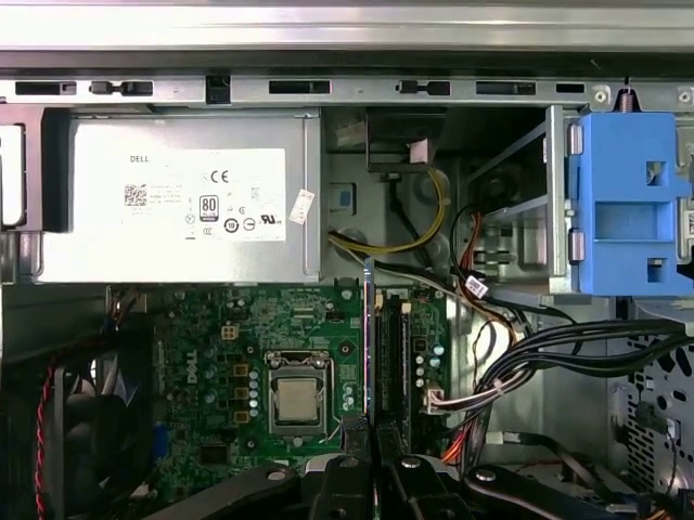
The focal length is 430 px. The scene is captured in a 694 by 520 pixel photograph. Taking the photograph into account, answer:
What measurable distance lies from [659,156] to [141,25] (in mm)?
231

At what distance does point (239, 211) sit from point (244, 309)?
0.156 meters

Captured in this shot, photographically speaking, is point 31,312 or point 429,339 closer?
point 31,312

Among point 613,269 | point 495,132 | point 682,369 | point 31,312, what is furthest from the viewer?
point 682,369

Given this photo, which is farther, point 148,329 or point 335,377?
point 335,377

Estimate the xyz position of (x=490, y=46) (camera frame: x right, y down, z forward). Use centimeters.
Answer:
(6.2, -9.3, 18.1)

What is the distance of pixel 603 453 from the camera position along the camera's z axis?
354 millimetres

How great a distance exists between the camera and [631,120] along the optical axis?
0.186m

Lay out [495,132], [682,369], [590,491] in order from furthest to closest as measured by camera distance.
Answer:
[590,491] → [682,369] → [495,132]

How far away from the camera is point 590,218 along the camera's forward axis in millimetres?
186

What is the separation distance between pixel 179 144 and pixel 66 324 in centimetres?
12.5

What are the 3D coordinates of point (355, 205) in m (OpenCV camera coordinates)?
(0.008, -0.048, 0.351)

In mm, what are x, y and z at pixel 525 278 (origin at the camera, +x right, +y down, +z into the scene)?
(145, 12, 345)

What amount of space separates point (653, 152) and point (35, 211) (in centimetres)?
27.3

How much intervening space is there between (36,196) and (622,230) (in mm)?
259

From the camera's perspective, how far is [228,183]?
0.198 meters

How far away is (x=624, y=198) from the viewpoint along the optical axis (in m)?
0.186

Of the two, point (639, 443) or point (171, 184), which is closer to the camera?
point (171, 184)

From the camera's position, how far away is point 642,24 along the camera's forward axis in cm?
18.2

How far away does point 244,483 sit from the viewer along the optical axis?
9.9cm

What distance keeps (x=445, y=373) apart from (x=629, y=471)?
0.559 ft

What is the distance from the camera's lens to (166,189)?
0.198 meters

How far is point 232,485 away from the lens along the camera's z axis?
0.322 ft
